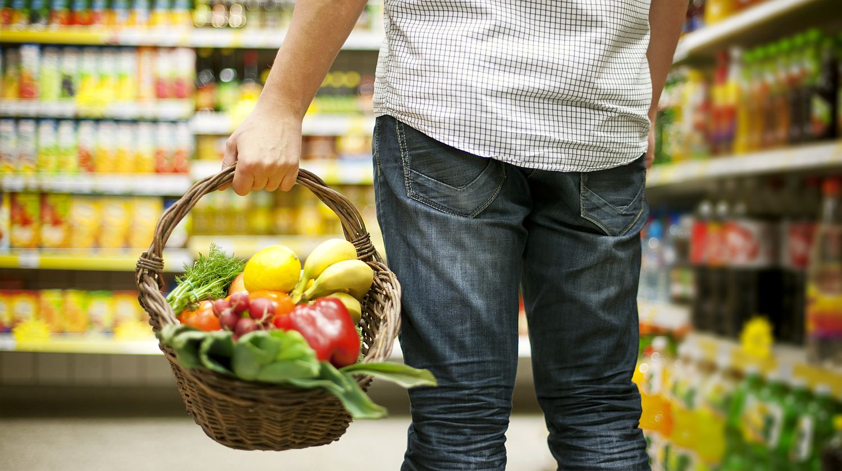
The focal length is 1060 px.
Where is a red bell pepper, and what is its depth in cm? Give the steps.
Pixel: (325, 329)
Edges: (294, 309), (358, 353)
Size in the image = sqrt((358 - 294)**2 + (353 - 309)**2) = 78 px
True size ~ 9.5 cm
Depth = focal length * true size / size in the image = 1060 * 9.5 / 78 = 129.1 cm
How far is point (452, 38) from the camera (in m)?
1.329
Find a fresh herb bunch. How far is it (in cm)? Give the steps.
Pixel: (205, 279)
Edges: (169, 304), (236, 257)
Size in the image = sqrt((236 - 169)**2 + (304 - 257)**2) = 82 px
True size ~ 12.0 cm
Depth = focal length * true size / size in the image = 1060 * 12.0 / 82 = 155.1 cm
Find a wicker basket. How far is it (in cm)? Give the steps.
Pixel: (268, 401)
Edges: (265, 449), (301, 171)
Size in the image = sqrt((301 - 265)**2 + (449 - 171)**2) = 280 px
True size ~ 33.9 cm
Depth = focal length * true size / size in the image = 1060 * 33.9 / 280 = 128.3 cm
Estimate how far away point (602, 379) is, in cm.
142.8
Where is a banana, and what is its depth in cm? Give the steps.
Pixel: (343, 280)
Edges: (304, 292), (373, 272)
Size in the image = sqrt((373 - 304)**2 + (292 - 272)**2) = 72 px
True size ~ 9.7 cm
Depth = focal length * true size / size in the image = 1060 * 9.7 / 72 = 142.8 cm
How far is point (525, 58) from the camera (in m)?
1.323
